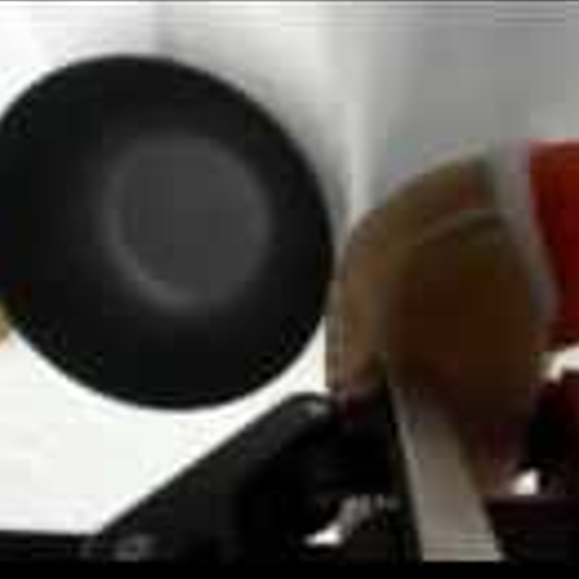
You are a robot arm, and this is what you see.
From the lens, the black bowl near x=153, y=229 is about 31.2 centimeters away.
The image puts the potato near x=452, y=282 at a depth of 11.4 centimeters.
In this image, the depth of the white tabletop near x=487, y=73 is roughly 25.6 centimeters.
The camera depth at the point at x=51, y=460 is 38.9 centimeters.
Relative to the camera, the point at x=6, y=398 is deeper than the point at x=15, y=224 by 10.0 centimeters.
The point at x=416, y=91 lies at roughly 26.4 centimeters from the camera.
